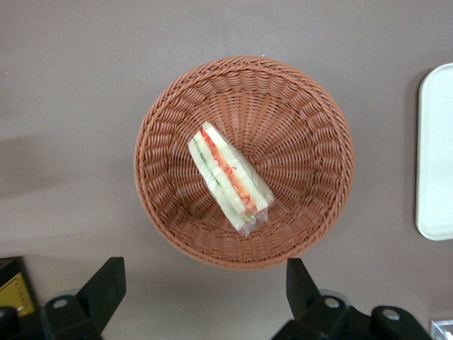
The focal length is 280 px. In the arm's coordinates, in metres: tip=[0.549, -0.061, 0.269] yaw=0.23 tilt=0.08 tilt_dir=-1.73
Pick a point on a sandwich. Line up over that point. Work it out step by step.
Sandwich: at (231, 177)
Going straight down, the gripper lands at: (221, 185)
Offset right in the image ≈ 0.011 m
Offset up in the image ≈ 0.009 m
Image right, in the arm's axes = (cos(yaw), sin(yaw)) = (cos(0.23), sin(0.23)) = (0.974, 0.228)
Image up, in the arm's axes = (-sin(yaw), cos(yaw)) = (-0.228, 0.974)
Move = offset right · image right + offset up · image up = 0.011 · (0.974, 0.228) + 0.009 · (-0.228, 0.974) = (0.009, 0.011) m
Goal = tip + move = (0.549, -0.061) + (0.009, 0.011) = (0.558, -0.050) m
Length of the move = √(0.009² + 0.011²) = 0.014 m
Lined up before the move (within 0.02 m)? 0.014 < 0.02, so yes
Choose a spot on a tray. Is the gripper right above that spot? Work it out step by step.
Tray: at (435, 151)
Going straight down, the gripper lands at: (221, 185)
Offset right in the image ≈ 0.316 m
Offset up in the image ≈ 0.024 m
Image right, in the arm's axes = (cos(yaw), sin(yaw)) = (cos(0.23), sin(0.23)) = (0.974, 0.228)
Image up, in the arm's axes = (-sin(yaw), cos(yaw)) = (-0.228, 0.974)
Move = offset right · image right + offset up · image up = 0.316 · (0.974, 0.228) + 0.024 · (-0.228, 0.974) = (0.302, 0.095) m
Goal = tip + move = (0.549, -0.061) + (0.302, 0.095) = (0.851, 0.034) m
Length of the move = √(0.302² + 0.095²) = 0.317 m
Lined up (within 0.02 m)? 0.317 ≥ 0.02, so no
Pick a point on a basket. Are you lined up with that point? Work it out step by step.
Basket: at (304, 141)
Going straight down, the gripper lands at: (221, 185)
Offset right in the image ≈ 0.115 m
Offset up in the image ≈ 0.042 m
Image right, in the arm's axes = (cos(yaw), sin(yaw)) = (cos(0.23), sin(0.23)) = (0.974, 0.228)
Image up, in the arm's axes = (-sin(yaw), cos(yaw)) = (-0.228, 0.974)
Move = offset right · image right + offset up · image up = 0.115 · (0.974, 0.228) + 0.042 · (-0.228, 0.974) = (0.102, 0.067) m
Goal = tip + move = (0.549, -0.061) + (0.102, 0.067) = (0.651, 0.006) m
Length of the move = √(0.102² + 0.067²) = 0.122 m
Lined up (within 0.02 m)? 0.122 ≥ 0.02, so no
